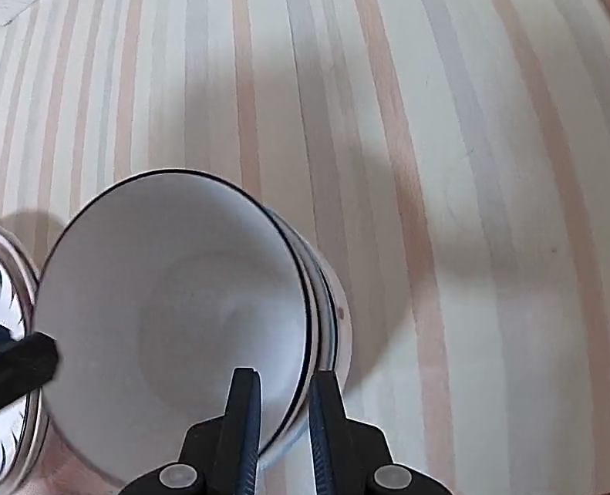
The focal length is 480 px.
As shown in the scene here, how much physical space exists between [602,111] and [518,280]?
0.099m

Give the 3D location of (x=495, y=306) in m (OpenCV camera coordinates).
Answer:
(0.085, 0.026, 0.200)

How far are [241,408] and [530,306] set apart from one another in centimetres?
15.3

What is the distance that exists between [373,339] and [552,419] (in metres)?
0.092

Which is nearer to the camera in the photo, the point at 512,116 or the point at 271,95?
the point at 512,116

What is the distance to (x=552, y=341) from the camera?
18.8 centimetres

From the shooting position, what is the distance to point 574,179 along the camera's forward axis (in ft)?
0.650

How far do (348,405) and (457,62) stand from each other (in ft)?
0.595

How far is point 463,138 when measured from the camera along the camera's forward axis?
220 millimetres

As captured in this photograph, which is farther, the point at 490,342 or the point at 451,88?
the point at 451,88

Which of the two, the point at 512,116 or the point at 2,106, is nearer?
the point at 512,116

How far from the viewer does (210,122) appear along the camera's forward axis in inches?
10.73

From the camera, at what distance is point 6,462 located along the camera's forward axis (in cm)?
24.1

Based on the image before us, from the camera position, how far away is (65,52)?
34.6 cm

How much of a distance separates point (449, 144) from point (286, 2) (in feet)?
0.467

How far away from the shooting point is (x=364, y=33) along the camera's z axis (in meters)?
0.251

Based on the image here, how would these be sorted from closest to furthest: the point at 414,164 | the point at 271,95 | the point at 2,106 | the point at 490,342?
the point at 490,342
the point at 414,164
the point at 271,95
the point at 2,106

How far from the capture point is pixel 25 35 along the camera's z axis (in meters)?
0.381

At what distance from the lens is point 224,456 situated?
0.078m

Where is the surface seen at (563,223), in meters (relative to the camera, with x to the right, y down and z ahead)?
(0.119, -0.012, 0.197)

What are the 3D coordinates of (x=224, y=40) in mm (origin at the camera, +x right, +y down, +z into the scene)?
(-51, -134, 284)

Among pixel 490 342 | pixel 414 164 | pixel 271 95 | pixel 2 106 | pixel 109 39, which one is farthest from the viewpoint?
pixel 2 106

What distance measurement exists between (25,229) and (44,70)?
0.148 m
